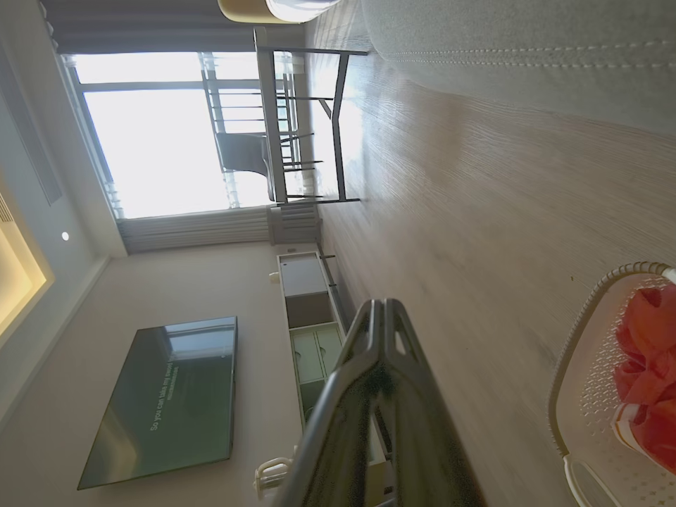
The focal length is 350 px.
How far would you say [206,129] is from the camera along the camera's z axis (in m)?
3.76

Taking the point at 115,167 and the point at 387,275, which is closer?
the point at 387,275

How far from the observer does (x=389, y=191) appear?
146.7 cm

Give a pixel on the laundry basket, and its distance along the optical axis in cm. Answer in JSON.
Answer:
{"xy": [582, 401], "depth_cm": 39.6}

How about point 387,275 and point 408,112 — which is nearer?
point 408,112

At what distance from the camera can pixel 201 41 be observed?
3.36 metres

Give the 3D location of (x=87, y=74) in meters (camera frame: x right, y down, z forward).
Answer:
(-2.328, -1.669, 3.443)

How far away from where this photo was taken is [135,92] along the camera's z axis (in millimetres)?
3545

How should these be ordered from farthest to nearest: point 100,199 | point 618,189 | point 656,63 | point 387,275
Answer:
point 100,199 > point 387,275 > point 618,189 > point 656,63

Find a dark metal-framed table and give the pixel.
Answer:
[274, 127]

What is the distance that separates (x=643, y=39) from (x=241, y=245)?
418.6cm

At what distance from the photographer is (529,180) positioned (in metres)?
0.62

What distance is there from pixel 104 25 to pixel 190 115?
953 mm

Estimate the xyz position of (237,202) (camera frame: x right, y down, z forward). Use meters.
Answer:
(-1.115, -0.576, 4.070)

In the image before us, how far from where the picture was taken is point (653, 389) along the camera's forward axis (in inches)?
13.20

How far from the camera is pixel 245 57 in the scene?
3575mm

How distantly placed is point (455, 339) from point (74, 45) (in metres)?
4.04

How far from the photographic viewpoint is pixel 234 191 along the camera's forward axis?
13.186 ft

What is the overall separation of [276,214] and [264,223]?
0.30 meters
